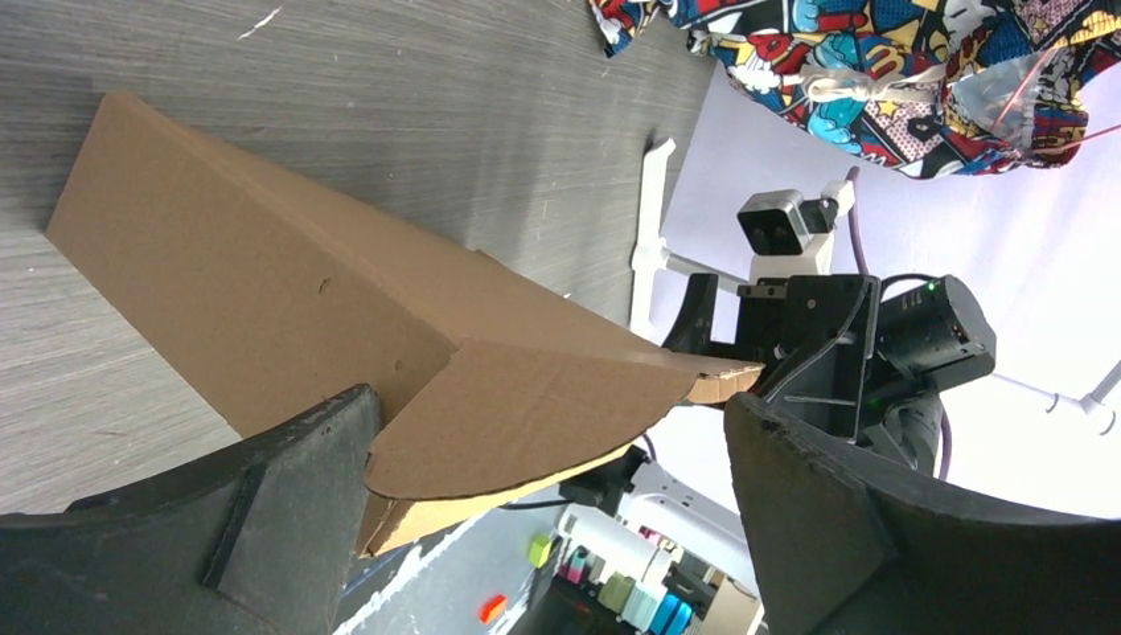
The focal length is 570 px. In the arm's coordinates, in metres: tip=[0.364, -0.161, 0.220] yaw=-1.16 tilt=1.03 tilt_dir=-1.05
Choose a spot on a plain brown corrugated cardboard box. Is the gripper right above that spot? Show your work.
Plain brown corrugated cardboard box: pixel (298, 298)
Where the gripper would land: (550, 389)
Offset right in the image ~ -0.018 m
Offset up in the image ~ 0.013 m
Image right, in the arm's axes = (cos(yaw), sin(yaw)) = (cos(-1.16), sin(-1.16)) = (0.399, -0.917)
Image up, in the arm's axes = (-sin(yaw), cos(yaw)) = (0.917, 0.399)
Move = offset right * image right + offset up * image up = -0.018 * (0.399, -0.917) + 0.013 * (0.917, 0.399) = (0.005, 0.022) m
Target = tip + move = (0.364, -0.161) + (0.005, 0.022) = (0.369, -0.139) m
Length of the move = sqrt(0.005**2 + 0.022**2) = 0.023 m
Lined up (within 0.02 m)? 0.023 >= 0.02, so no
